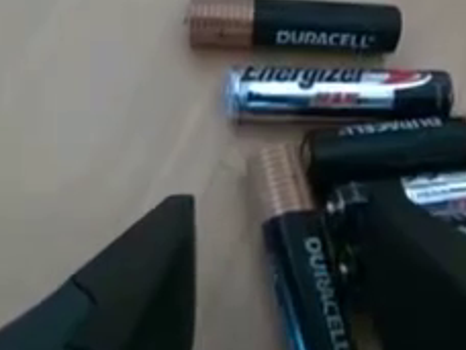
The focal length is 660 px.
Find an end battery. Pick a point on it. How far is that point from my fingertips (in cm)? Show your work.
Where the fingertips would meet: at (283, 233), depth ≈ 10.9 cm
End battery: at (299, 252), depth ≈ 10.9 cm
Forward = object depth − fingertip depth = 10.9 − 10.9 = 0.0 cm
Right of the fingertips ≈ 0.3 cm
Down from the fingertips ≈ 0.3 cm
Total distance = √(forward² + right² + down²) = √(0.0² + 0.3² + 0.3²) = 0.4 cm
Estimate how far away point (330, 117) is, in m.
0.12
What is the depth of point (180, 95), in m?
0.13
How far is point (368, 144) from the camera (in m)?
0.12
